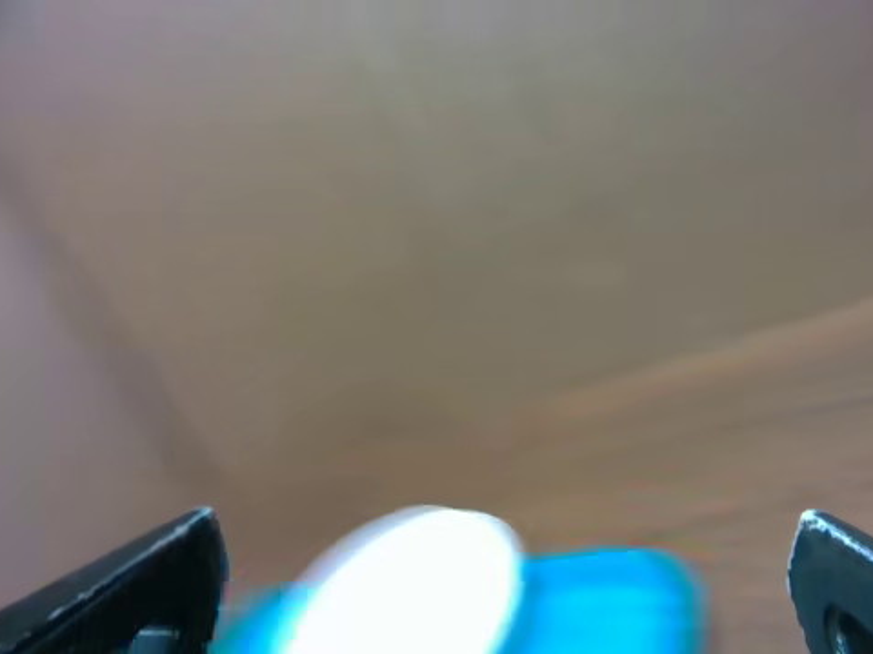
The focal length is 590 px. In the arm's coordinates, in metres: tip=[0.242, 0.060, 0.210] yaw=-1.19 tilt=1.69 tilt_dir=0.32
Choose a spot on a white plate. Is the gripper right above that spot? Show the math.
White plate: pixel (411, 573)
Spot straight below the gripper: below the image
Offset right in the image: about -0.199 m
Offset up in the image: about 0.313 m
Image right, in the arm's axes = (cos(yaw), sin(yaw)) = (cos(-1.19), sin(-1.19)) = (0.372, -0.928)
Image up, in the arm's axes = (-sin(yaw), cos(yaw)) = (0.928, 0.372)
Move = offset right * image right + offset up * image up = -0.199 * (0.372, -0.928) + 0.313 * (0.928, 0.372) = (0.216, 0.301) m
New position = tip + move = (0.242, 0.060) + (0.216, 0.301) = (0.458, 0.361) m
Distance to move = sqrt(0.216^2 + 0.301^2) = 0.370 m
Lined up (within 0.02 m)? 0.370 >= 0.02, so no
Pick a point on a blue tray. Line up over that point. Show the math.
Blue tray: pixel (612, 591)
Spot straight below the gripper: below the image
Offset right in the image: about -0.045 m
Offset up in the image: about 0.232 m
Image right, in the arm's axes = (cos(yaw), sin(yaw)) = (cos(-1.19), sin(-1.19)) = (0.372, -0.928)
Image up, in the arm's axes = (-sin(yaw), cos(yaw)) = (0.928, 0.372)
Move = offset right * image right + offset up * image up = -0.045 * (0.372, -0.928) + 0.232 * (0.928, 0.372) = (0.199, 0.128) m
New position = tip + move = (0.242, 0.060) + (0.199, 0.128) = (0.441, 0.188) m
Distance to move = sqrt(0.199^2 + 0.128^2) = 0.237 m
Lined up before the move (within 0.02 m)? 0.237 >= 0.02, so no
